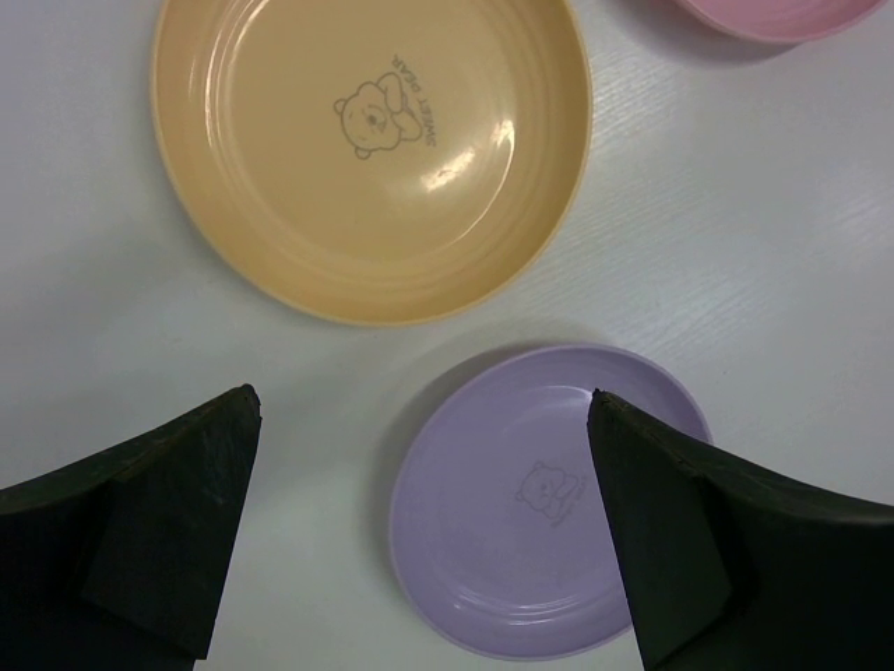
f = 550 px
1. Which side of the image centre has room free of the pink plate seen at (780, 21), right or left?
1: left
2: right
1
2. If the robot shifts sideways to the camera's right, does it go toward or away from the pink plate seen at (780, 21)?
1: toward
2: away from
1
